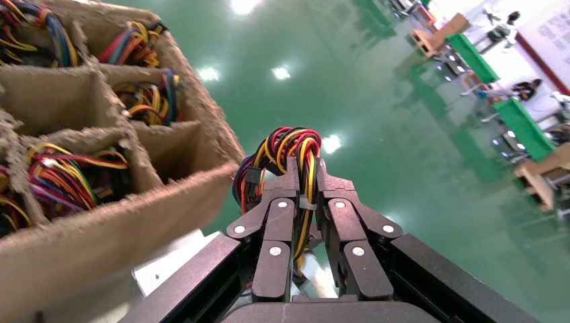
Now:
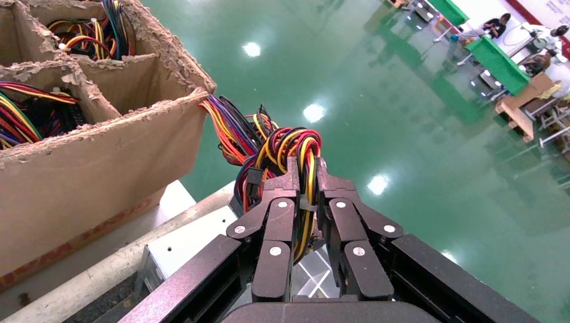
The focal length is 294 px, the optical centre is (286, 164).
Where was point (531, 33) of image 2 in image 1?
[561, 102]
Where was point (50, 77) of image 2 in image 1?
[111, 140]
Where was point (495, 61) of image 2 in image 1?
[521, 124]
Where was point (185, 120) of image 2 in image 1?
[214, 190]
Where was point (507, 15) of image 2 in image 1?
[539, 81]
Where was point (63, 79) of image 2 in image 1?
[121, 143]
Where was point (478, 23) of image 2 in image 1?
[508, 83]
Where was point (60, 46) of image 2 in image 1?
[124, 112]
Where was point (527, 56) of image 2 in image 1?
[554, 124]
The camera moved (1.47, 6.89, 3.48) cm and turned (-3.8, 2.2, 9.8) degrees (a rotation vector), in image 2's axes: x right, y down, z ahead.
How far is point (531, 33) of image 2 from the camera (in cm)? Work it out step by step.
Match in image 1: (561, 102)
Lens distortion: small
Without the rotation = (561, 102) rotated by (3.8, -2.2, -9.8) degrees = (530, 39)
Parallax in y = 39 - 33 = 6 px, too small to triangulate
Depth ≈ 420.6 cm
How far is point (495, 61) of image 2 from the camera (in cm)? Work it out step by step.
Match in image 1: (521, 124)
Lens distortion: small
Without the rotation = (521, 124) rotated by (3.8, -2.2, -9.8) degrees = (495, 67)
Parallax in y = 67 - 61 = 6 px, too small to triangulate
Depth ≈ 422.5 cm
